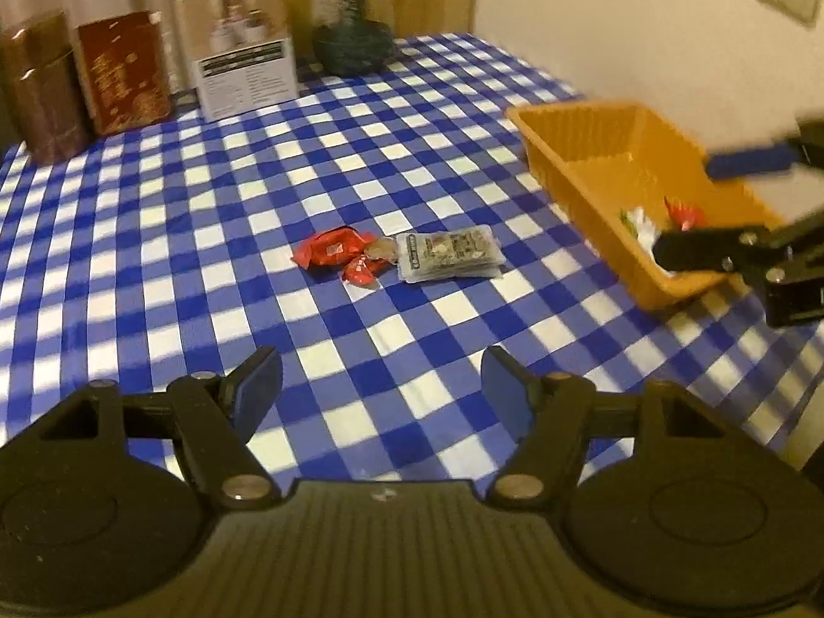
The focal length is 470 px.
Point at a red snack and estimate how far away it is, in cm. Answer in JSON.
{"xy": [334, 247], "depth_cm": 37.6}
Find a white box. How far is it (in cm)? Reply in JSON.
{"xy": [231, 13], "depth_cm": 50.7}
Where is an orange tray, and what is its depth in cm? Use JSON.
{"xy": [605, 159], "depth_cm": 51.1}
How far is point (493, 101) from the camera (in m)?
0.617
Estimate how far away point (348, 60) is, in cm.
65.0
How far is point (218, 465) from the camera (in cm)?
6.4
